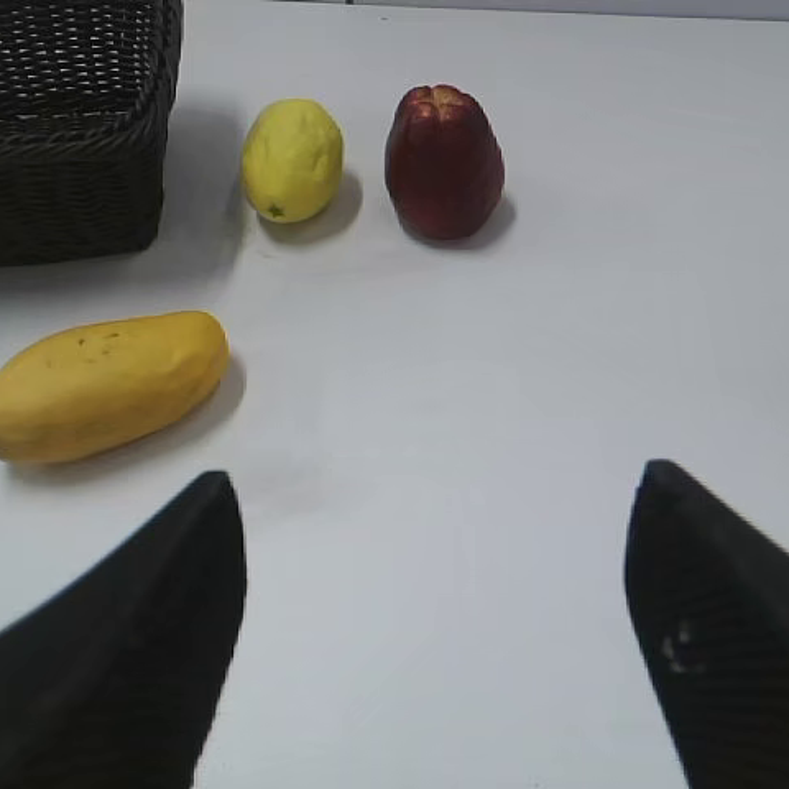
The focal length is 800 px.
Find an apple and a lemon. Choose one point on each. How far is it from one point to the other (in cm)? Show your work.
Apple: pixel (446, 173), depth ≈ 45.7 cm
Lemon: pixel (291, 148), depth ≈ 46.3 cm
Difference in the image plane ≈ 9.0 cm
Depth difference = 46.3 − 45.7 = 0.6 cm
Straight-line distance = √(difference in the image plane² + depth difference²) = √(9.0² + 0.6²) = 9.0 cm
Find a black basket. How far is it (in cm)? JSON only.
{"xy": [46, 94], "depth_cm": 53.9}
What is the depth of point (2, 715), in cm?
6.3
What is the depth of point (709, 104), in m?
0.590
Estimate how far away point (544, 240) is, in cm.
50.0
